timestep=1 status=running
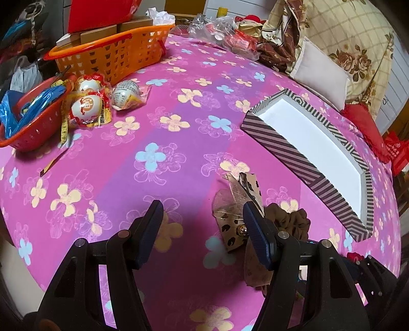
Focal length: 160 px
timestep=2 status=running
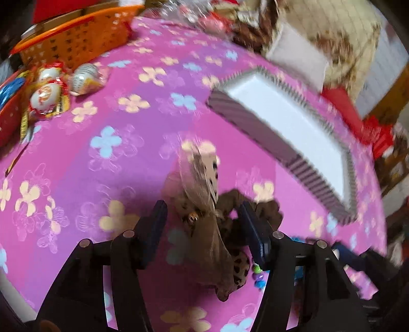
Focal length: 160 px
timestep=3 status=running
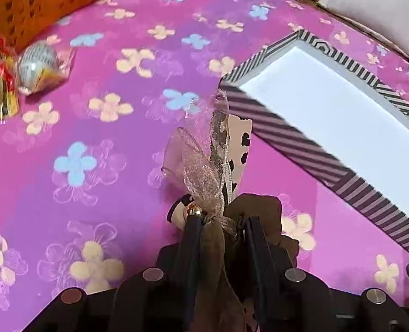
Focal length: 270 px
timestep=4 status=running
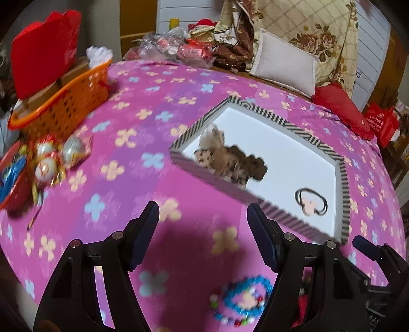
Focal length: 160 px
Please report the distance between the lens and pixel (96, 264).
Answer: ~5.9 centimeters.
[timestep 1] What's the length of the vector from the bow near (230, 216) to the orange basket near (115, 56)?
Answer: ~33.8 centimeters.
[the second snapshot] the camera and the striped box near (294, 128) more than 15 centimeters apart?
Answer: Yes.
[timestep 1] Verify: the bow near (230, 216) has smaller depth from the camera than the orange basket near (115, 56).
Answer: Yes.
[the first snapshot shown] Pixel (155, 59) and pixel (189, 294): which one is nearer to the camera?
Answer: Pixel (189, 294).
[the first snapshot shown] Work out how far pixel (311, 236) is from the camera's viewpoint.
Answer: ~16.3 centimeters.
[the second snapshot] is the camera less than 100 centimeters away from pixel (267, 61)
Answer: Yes.
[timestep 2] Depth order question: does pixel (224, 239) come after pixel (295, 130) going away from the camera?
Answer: No.
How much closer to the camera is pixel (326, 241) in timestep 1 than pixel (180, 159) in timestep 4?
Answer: 17.2 centimeters.
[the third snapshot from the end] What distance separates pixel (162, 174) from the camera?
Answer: ~15.3 centimeters.
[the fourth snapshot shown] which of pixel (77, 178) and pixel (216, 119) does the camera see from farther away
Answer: Pixel (216, 119).
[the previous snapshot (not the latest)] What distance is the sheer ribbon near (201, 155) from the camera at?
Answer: ~13.0 centimeters.
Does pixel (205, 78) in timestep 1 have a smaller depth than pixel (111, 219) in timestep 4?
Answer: No.
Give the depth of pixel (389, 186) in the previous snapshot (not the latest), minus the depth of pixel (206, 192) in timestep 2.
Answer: 12.8 centimeters.
